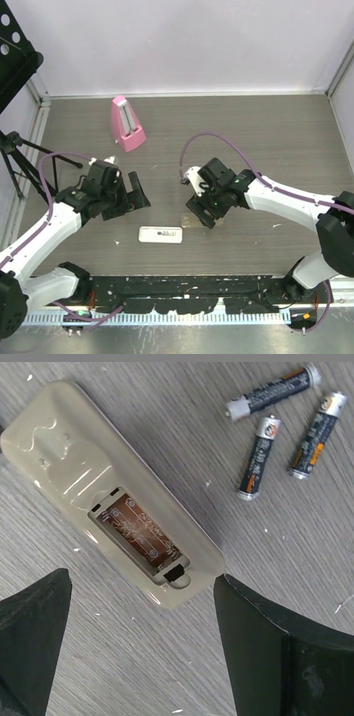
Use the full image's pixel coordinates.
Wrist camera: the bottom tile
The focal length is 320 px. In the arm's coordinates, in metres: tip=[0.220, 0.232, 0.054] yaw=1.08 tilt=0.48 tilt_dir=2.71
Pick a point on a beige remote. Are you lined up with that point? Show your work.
Beige remote: at (110, 502)
Going straight down, the gripper lands at: (143, 552)
Offset right in the image: about -0.016 m
Offset up in the image: about 0.029 m
Image right, in the arm's axes = (cos(yaw), sin(yaw)) = (cos(1.08), sin(1.08)) = (0.471, 0.882)
Image up, in the arm's axes = (-sin(yaw), cos(yaw)) = (-0.882, 0.471)
Move = offset right * image right + offset up * image up = -0.016 * (0.471, 0.882) + 0.029 * (-0.882, 0.471) = (-0.033, 0.000) m
New position = tip + move = (0.220, 0.232) + (-0.033, 0.000) = (0.187, 0.232) m
Distance to move = sqrt((-0.033)^2 + 0.000^2) = 0.033 m
Lined up (within 0.02 m)? 0.033 >= 0.02, so no
